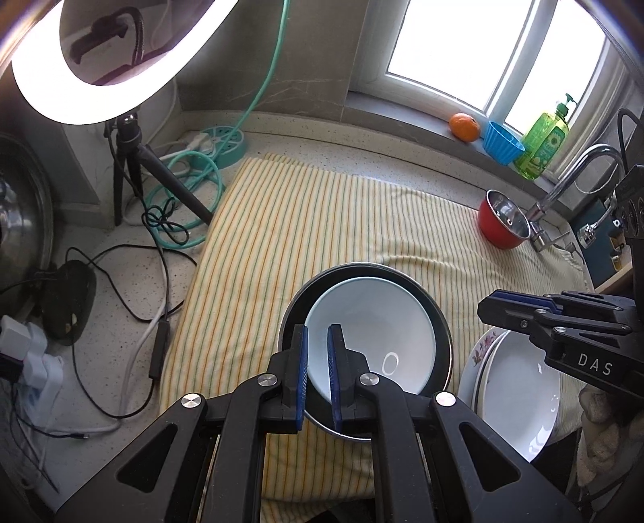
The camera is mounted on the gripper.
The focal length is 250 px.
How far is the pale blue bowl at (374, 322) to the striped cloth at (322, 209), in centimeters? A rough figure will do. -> That's roughly 18 cm.
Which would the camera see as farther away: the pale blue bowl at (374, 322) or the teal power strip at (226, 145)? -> The teal power strip, I'd say.
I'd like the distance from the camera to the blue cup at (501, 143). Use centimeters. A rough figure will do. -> I'd estimate 39 cm.
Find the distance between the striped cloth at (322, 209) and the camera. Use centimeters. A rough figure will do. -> Close to 32 cm.
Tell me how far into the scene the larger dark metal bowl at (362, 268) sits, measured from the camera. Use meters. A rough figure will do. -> About 0.20 m.
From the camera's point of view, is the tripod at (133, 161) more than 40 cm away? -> no
